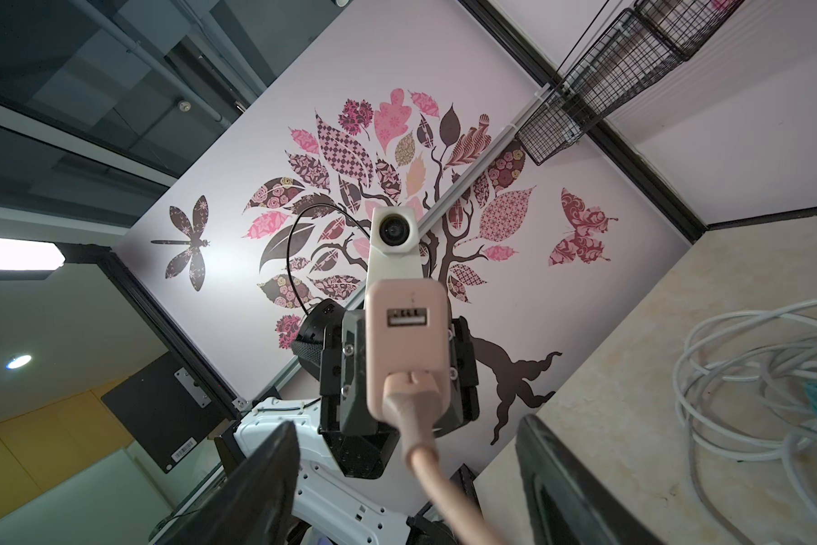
EE vertical move in image to aim at the pink USB plug at (x=411, y=390):
up
EE vertical move in image to aim at the block at (x=406, y=339):
up
lens-to-pink USB plug at (x=411, y=390) distance:
9 centimeters
fingertips to the block at (x=406, y=339) along approach axis:
1 centimeter
